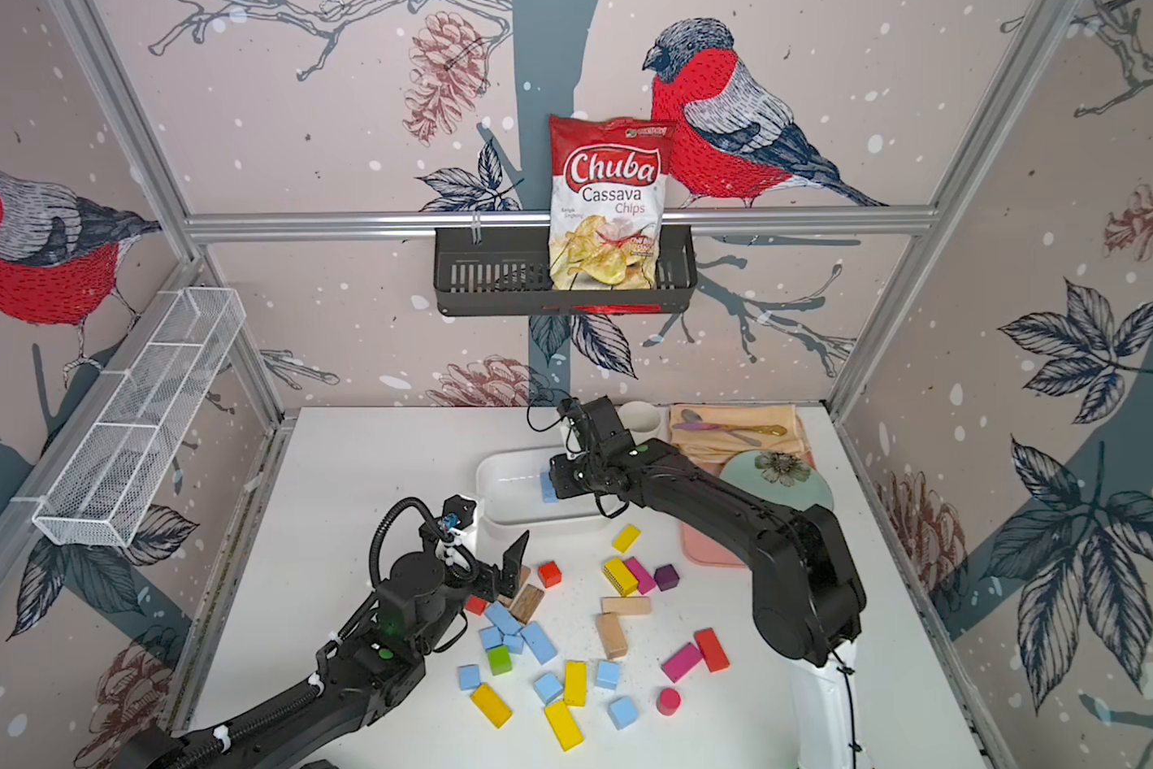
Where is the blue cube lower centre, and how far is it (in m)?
(547, 685), 0.855 m
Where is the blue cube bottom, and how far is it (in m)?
(623, 712), 0.832 m
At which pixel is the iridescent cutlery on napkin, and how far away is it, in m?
(693, 419), 1.193 m
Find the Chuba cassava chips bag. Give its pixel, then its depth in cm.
(608, 175), 83.8 cm
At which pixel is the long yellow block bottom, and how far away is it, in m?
(567, 732), 0.823 m
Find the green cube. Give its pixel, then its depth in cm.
(499, 658), 88.4 cm
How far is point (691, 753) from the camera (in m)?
0.815
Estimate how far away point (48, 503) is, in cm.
64.6
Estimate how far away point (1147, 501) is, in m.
0.654
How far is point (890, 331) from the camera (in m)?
1.084
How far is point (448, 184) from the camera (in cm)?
92.5
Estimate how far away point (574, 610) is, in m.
0.941
